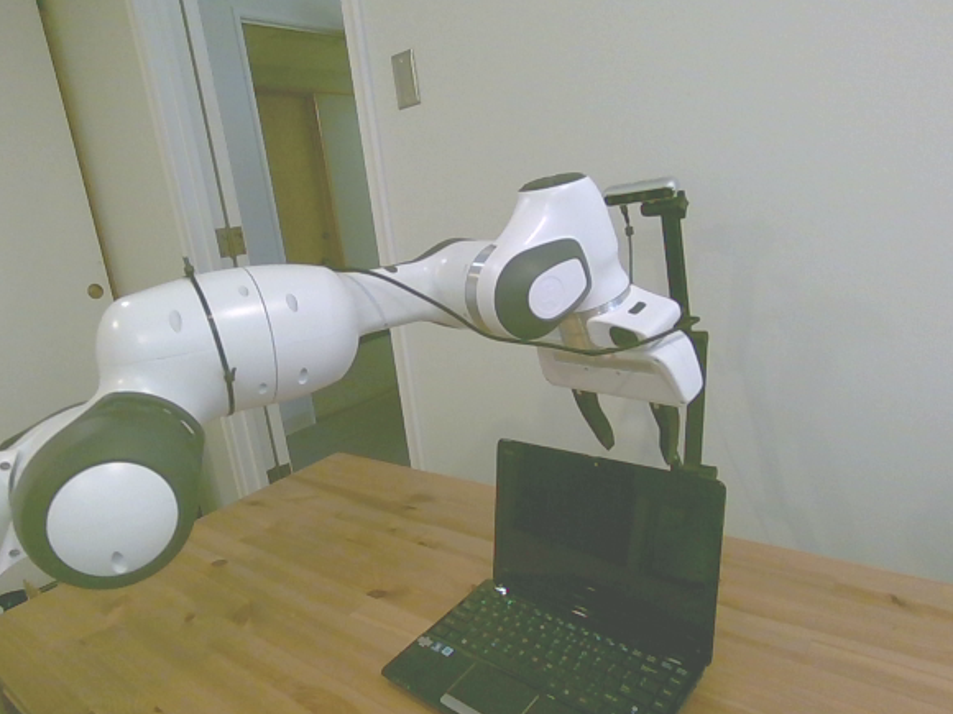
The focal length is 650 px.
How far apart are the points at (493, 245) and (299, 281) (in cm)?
21.6
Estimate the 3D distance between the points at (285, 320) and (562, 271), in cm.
26.7
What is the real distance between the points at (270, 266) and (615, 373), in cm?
39.8
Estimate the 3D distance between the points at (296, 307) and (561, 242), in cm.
26.5
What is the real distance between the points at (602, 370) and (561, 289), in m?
0.159
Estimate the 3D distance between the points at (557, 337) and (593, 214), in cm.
16.7
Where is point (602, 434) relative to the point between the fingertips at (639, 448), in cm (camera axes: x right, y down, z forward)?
-4.1, -1.6, 1.9
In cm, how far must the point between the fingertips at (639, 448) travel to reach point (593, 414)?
6.8
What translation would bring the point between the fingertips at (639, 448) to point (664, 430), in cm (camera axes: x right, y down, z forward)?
0.6, -2.7, -6.7
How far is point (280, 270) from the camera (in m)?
0.492
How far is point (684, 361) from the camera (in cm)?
65.1
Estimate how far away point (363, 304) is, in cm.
62.0
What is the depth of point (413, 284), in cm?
66.6
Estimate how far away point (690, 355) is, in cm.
65.6
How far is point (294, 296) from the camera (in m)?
0.478
